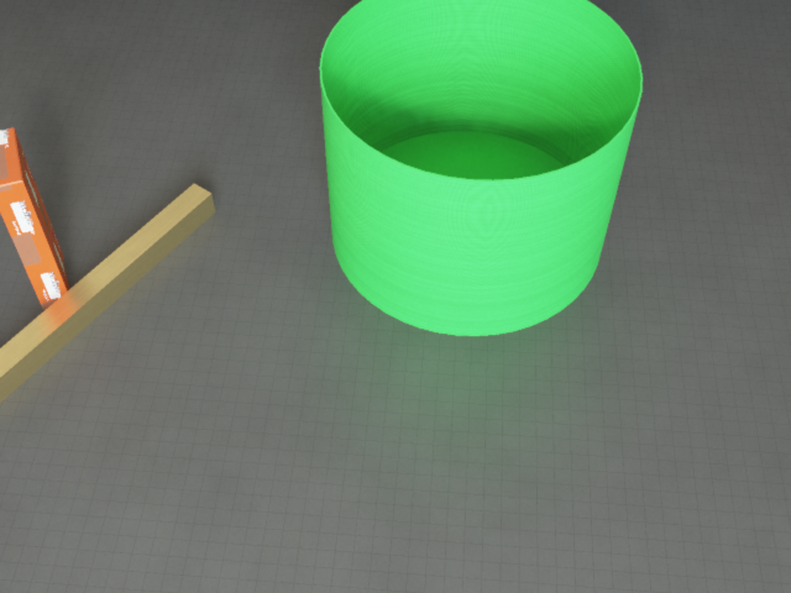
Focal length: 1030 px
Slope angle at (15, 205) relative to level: 90 degrees
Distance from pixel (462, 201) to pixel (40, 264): 11 inches
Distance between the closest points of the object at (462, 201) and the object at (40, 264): 7 inches
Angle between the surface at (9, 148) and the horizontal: 1 degree
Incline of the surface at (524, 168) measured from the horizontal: 0 degrees
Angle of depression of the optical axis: 52 degrees
